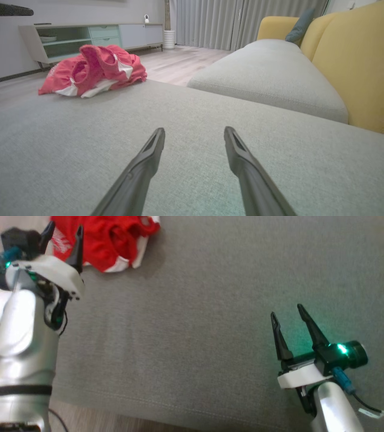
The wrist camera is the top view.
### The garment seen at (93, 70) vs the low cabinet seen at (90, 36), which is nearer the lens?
garment

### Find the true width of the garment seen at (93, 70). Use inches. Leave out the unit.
3.8

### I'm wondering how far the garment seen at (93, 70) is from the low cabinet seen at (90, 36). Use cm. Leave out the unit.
207.3

